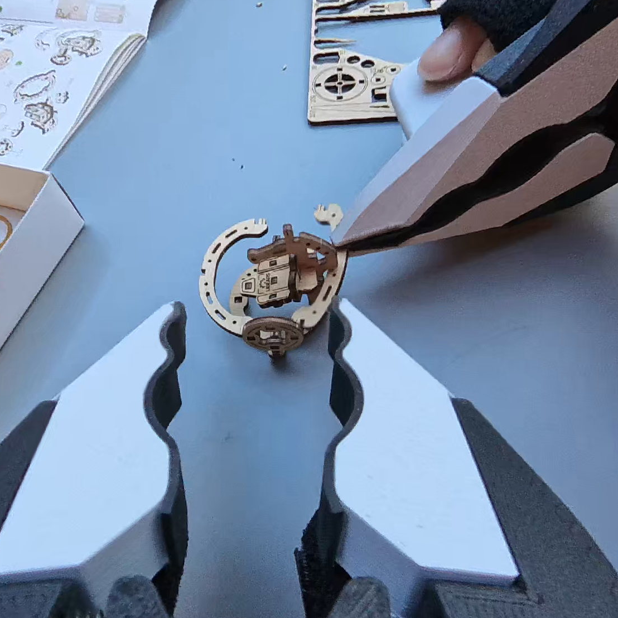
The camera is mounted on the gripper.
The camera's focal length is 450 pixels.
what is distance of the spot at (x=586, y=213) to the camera roughly 21.2 centimetres
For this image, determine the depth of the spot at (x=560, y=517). roughly 7.2 centimetres
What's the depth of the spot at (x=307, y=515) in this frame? roughly 14.8 centimetres
